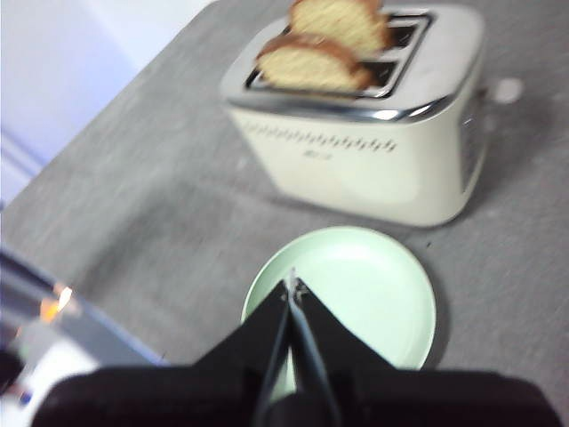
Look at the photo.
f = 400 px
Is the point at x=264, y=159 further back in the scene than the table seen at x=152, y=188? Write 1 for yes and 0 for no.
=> 0
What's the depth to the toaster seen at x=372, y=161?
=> 369 mm
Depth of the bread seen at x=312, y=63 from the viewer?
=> 349 mm
